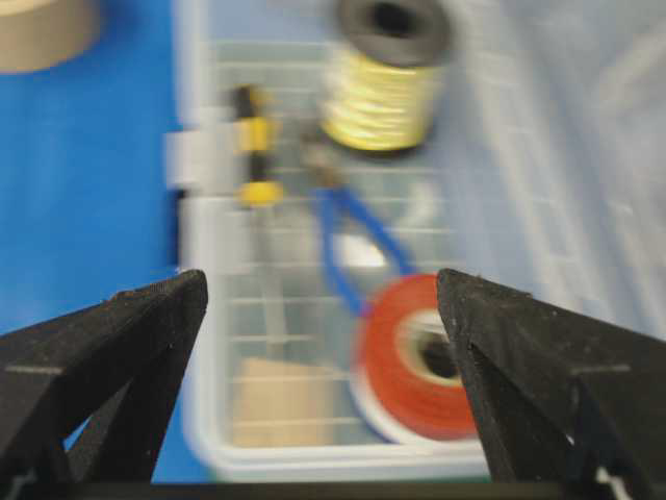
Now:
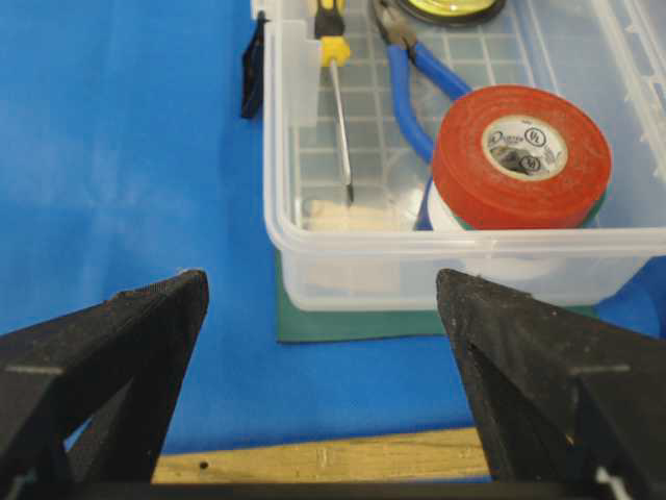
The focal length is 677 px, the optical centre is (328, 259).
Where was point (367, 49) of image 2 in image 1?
[296, 187]
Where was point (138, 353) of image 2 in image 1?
on the gripper
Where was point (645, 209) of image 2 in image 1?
hidden
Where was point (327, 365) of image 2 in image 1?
out of view
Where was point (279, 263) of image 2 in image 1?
hidden
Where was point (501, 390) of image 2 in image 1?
on the gripper
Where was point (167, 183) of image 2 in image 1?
hidden
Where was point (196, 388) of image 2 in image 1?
out of view
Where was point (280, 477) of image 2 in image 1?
out of view
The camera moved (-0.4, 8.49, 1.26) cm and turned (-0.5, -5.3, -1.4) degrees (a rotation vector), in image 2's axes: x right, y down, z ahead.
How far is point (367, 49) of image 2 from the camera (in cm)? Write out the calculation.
Same point in image 1: (296, 187)
Lens distortion: small
Without the rotation = (296, 187) rotated by (0.5, 5.3, 1.4) degrees = (361, 181)
Parallax in y = 181 − 49 = 132 px
Pixels from centre = 181 − 259 = -78 px
Depth = (focal length × move down − pixels from centre × move ahead) ÷ parallax = (677 × 8.49 − (-78) × 1.26) ÷ 132 = (5747.73 − (-98.28)) ÷ 132 = 5846.01 ÷ 132 = 44.3 cm
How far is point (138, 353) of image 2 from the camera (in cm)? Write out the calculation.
Same point in image 1: it moves with the camera, so can't triangulate
Depth by eye ≈ 11.5 cm
